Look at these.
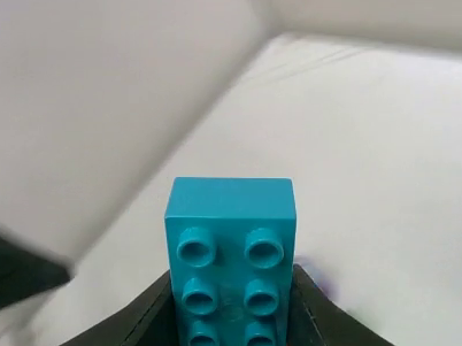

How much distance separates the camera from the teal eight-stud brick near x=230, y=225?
10.9 cm
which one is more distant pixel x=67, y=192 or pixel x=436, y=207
pixel x=67, y=192
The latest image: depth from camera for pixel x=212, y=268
11.4 cm
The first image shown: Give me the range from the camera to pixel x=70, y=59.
73.0 cm
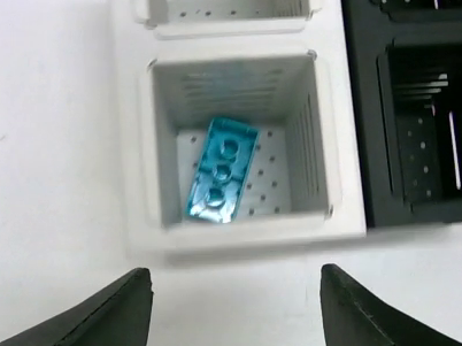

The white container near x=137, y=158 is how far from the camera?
20.3 cm
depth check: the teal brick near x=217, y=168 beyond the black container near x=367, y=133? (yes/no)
yes
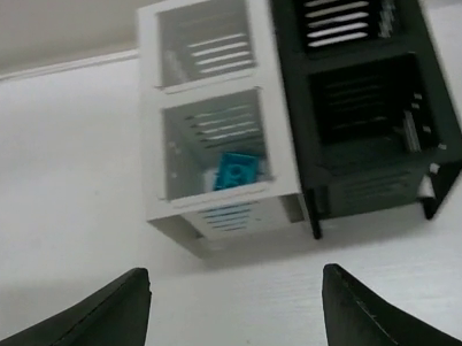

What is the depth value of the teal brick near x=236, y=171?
41.1 cm
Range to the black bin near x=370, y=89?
34.8 cm
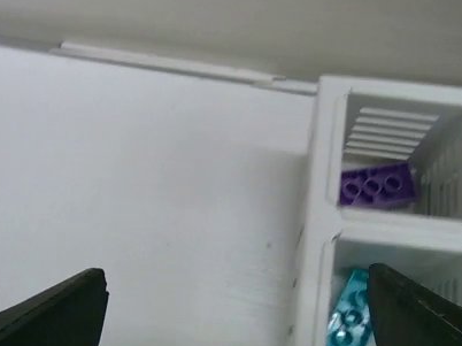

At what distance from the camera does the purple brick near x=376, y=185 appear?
34.8 cm
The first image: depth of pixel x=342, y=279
45.2 cm
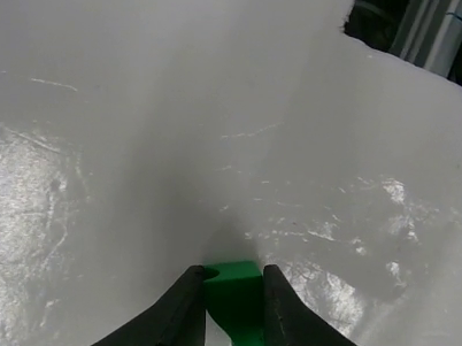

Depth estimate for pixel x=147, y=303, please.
14.7 cm
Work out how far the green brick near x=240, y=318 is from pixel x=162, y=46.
8.5 cm
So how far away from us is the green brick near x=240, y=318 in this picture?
13.5 cm
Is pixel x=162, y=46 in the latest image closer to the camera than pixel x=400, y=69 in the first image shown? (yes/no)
yes
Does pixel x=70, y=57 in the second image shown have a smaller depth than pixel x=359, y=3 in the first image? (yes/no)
yes
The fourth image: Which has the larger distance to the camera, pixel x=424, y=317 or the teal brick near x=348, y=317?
the teal brick near x=348, y=317
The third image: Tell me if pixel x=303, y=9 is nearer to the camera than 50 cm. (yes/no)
yes
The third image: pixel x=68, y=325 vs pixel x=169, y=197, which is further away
pixel x=169, y=197
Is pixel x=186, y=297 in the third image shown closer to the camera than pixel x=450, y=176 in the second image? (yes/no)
no
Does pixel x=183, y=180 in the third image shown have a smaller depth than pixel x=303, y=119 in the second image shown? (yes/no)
no
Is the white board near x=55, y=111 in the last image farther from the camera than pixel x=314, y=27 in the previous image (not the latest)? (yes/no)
no
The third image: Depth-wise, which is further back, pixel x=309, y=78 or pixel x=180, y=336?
pixel x=180, y=336
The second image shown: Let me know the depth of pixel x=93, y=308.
10.5 cm
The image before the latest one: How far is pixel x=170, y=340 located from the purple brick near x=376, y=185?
20.5 cm
